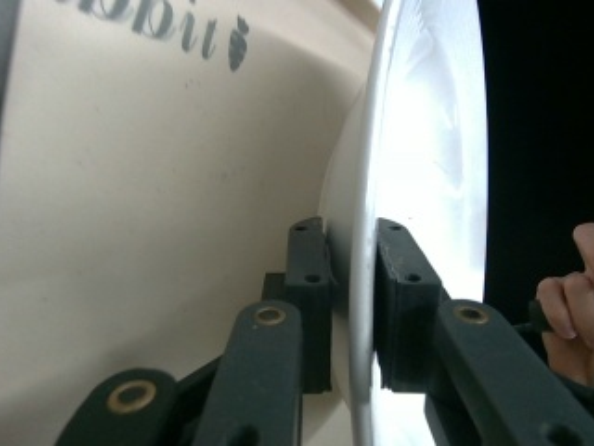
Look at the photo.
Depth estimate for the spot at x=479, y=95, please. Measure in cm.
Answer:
20.4 centimetres
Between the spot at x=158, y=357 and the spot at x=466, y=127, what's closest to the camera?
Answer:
the spot at x=158, y=357
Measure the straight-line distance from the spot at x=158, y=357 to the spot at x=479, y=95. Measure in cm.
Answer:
19.2 centimetres
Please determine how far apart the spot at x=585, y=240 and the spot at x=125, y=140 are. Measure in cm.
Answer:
29.1 centimetres
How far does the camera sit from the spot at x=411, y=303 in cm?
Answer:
7.5 centimetres
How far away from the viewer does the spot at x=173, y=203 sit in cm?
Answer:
11.4 centimetres
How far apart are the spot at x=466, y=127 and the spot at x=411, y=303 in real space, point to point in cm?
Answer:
16.3 centimetres
